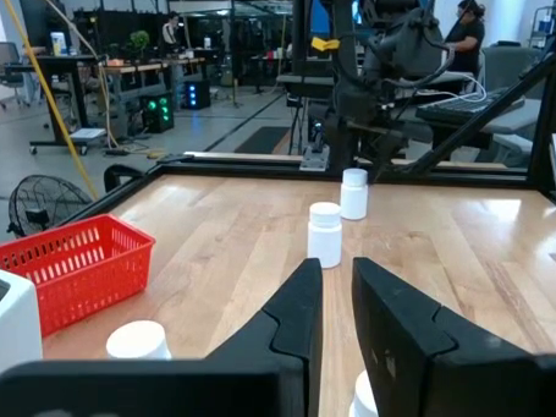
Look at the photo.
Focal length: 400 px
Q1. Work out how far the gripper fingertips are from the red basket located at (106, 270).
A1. roughly 34.2 cm

